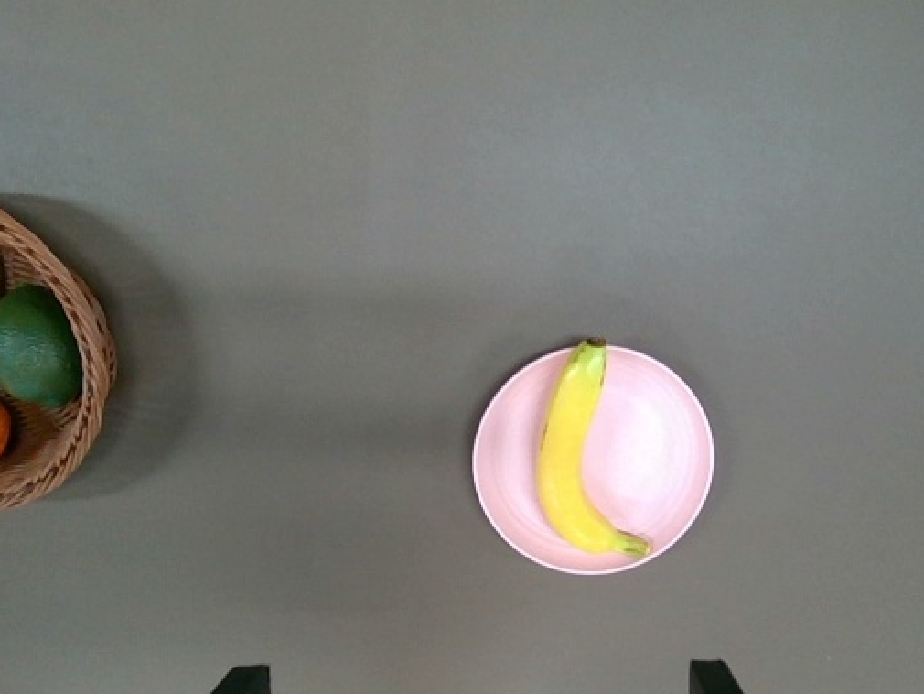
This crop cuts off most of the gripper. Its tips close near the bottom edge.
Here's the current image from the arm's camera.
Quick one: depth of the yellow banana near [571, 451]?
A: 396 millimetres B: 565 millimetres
B: 565 millimetres
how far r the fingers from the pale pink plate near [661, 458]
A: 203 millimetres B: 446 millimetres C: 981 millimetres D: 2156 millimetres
B: 446 millimetres
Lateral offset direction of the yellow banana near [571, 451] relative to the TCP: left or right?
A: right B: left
A: right
